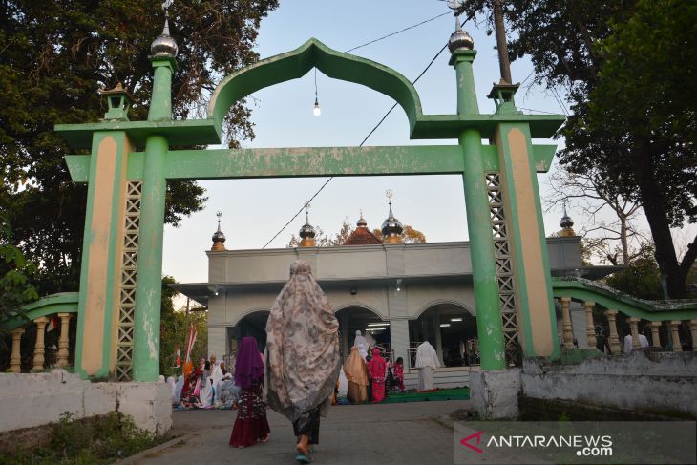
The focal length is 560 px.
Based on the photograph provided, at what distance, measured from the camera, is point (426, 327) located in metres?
22.5

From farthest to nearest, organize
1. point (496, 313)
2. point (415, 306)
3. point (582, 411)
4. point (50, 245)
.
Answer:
point (415, 306) → point (50, 245) → point (496, 313) → point (582, 411)

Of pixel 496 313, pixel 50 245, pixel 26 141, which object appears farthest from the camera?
pixel 50 245

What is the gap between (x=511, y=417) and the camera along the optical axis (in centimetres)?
711

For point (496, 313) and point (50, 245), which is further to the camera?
point (50, 245)

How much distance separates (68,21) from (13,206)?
392 cm

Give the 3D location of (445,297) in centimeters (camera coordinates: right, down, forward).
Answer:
(315, 211, 1836)

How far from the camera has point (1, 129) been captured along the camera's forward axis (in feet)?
30.2

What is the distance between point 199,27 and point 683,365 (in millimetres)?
11696

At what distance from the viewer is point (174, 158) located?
7.96m

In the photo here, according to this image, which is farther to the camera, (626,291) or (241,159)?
(626,291)

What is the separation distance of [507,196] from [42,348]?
647 centimetres

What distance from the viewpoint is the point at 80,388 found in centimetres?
631

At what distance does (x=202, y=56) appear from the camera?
13.1 metres

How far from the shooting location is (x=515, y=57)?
1491 cm

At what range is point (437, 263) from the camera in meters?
18.1

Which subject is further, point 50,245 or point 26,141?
point 50,245

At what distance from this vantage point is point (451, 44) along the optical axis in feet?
27.9

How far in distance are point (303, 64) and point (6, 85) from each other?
16.1 ft

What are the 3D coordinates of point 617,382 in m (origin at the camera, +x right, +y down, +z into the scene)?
(2.07, 1.15, 4.35)

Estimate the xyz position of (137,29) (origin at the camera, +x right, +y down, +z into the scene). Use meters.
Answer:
(-4.31, -4.15, 11.52)

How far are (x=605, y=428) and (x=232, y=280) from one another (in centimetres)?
1479

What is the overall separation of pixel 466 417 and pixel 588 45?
8.77 metres
